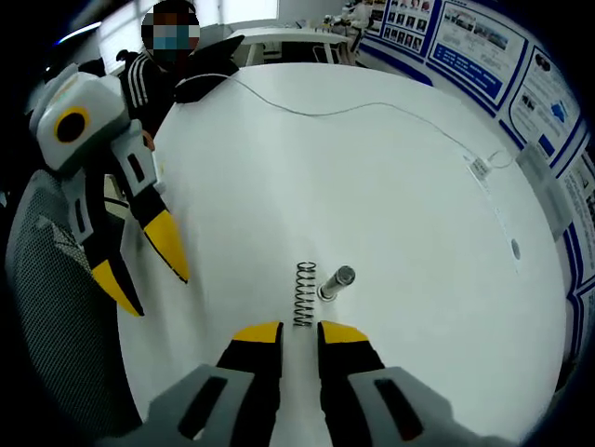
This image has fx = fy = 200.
**Question:** Between the surface at <376, 375> and the spring at <305, 293>, which is further from where the shot was taken?
**Answer:** the spring at <305, 293>

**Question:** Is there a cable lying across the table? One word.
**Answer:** Yes

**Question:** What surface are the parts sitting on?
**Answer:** They're on a smooth white tabletop.

**Question:** How far away from the viewer does the surface at <190, 133> sit? Round it.
**Answer:** about 10 inches

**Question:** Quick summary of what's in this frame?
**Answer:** A gripper with yellow-tipped fingers points at a coil spring and a small metal cylinder on a white table, with another similar gripper at the left and a masked person behind it.

